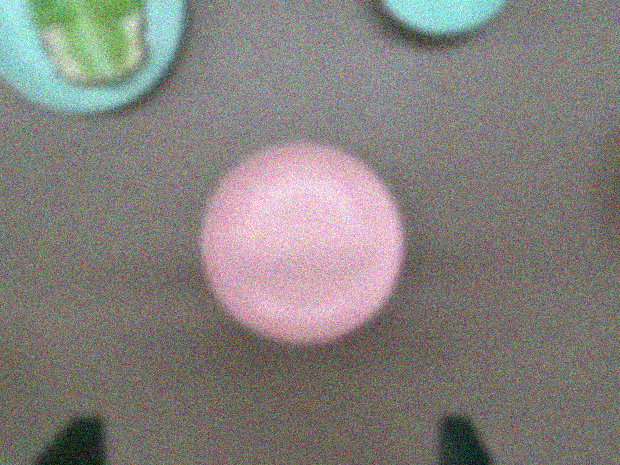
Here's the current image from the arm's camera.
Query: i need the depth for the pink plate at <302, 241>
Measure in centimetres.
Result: About 58.3 cm.
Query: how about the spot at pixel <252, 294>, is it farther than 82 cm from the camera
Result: No
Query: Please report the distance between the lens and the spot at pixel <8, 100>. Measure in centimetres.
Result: Its depth is about 56.6 cm.
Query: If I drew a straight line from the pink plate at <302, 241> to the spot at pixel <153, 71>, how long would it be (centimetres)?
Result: My estimate is 22.3 cm.
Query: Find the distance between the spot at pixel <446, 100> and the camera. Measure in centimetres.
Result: 56.1 cm, roughly.
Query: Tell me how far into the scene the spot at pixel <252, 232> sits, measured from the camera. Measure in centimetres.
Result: Its depth is about 58.2 cm.
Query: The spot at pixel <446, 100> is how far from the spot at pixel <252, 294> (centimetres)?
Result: That's roughly 27.5 cm.
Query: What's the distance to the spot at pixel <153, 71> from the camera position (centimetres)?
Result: Its depth is about 54.8 cm.
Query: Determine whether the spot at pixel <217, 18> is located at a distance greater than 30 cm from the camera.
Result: Yes
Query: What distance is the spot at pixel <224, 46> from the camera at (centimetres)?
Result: The spot at pixel <224, 46> sits about 55.5 cm away.
